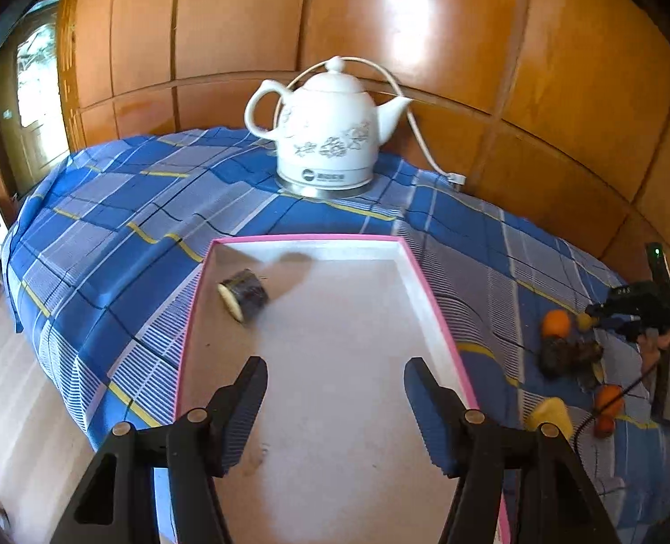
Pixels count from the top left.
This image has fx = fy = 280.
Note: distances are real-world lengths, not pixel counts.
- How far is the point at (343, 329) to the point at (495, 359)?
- Approximately 134 millimeters
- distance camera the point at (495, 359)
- Approximately 194 millimeters
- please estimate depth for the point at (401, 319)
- Approximately 231 millimeters
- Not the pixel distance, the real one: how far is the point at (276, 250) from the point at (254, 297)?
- Approximately 66 millimeters
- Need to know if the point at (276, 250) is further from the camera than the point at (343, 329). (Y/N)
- Y
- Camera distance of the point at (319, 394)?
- Approximately 177 millimeters
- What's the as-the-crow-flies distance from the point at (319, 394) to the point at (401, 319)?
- Approximately 98 millimeters
